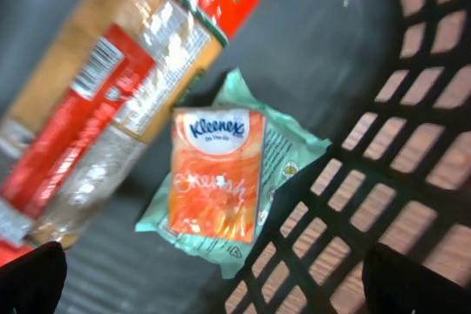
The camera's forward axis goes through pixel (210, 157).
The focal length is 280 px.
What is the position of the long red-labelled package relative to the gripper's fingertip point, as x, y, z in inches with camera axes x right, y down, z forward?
-2.5, -2.3, 2.5
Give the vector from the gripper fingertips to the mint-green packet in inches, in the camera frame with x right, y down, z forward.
2.1, -1.7, 3.4
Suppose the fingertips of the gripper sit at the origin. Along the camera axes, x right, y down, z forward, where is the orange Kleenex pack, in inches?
0.2, -1.0, 2.5
